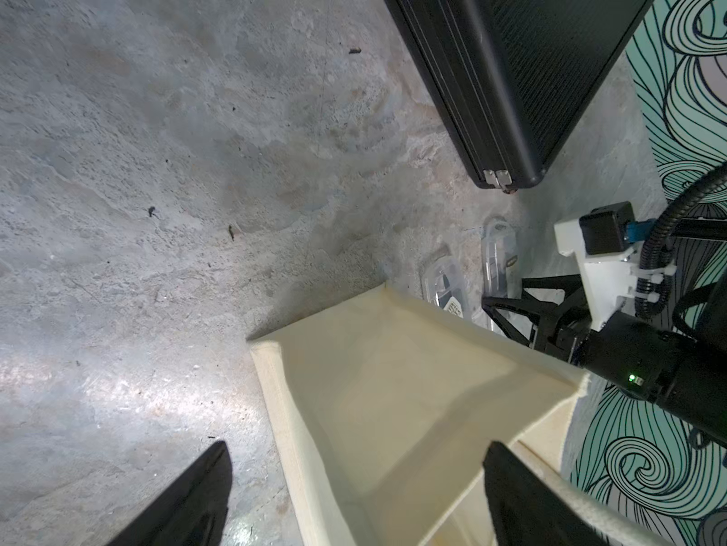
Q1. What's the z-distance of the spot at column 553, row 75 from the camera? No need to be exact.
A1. 24 cm

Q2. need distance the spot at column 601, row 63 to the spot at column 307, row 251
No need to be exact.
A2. 30 cm

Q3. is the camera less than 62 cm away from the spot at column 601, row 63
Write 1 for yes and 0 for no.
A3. 1

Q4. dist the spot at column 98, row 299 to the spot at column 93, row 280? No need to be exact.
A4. 1 cm

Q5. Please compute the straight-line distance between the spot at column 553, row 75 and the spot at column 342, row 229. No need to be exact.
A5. 20 cm

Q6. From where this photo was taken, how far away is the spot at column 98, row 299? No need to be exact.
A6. 16 cm

